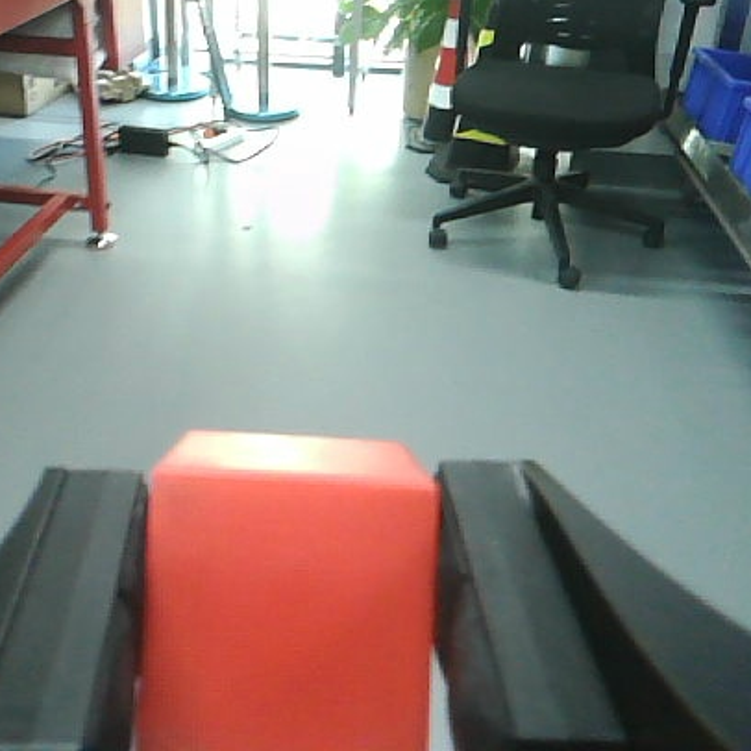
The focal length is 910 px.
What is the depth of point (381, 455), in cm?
10.4
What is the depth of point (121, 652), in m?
0.084
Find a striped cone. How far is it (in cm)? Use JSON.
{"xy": [441, 130], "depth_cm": 308.8}
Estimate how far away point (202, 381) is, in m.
1.888
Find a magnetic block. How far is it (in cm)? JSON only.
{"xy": [289, 574], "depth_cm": 9.4}
